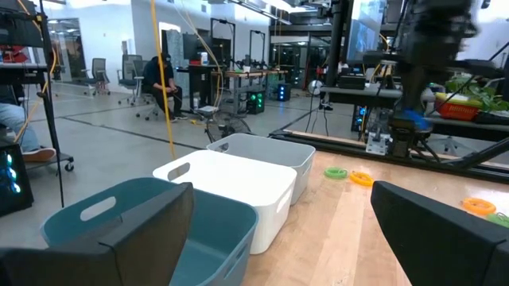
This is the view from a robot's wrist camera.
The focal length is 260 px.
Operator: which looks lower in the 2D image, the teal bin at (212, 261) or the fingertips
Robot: the teal bin at (212, 261)
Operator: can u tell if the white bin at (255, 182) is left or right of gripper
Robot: left
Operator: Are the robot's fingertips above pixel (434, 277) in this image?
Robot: yes
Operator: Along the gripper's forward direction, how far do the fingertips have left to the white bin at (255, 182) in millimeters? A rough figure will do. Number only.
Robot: 305
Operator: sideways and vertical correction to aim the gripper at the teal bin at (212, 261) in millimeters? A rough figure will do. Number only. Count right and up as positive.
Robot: (-65, -190)
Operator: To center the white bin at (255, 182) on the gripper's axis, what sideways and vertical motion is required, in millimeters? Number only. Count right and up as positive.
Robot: (-13, -158)
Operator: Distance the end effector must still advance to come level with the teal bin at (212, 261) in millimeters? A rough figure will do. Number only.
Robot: 155
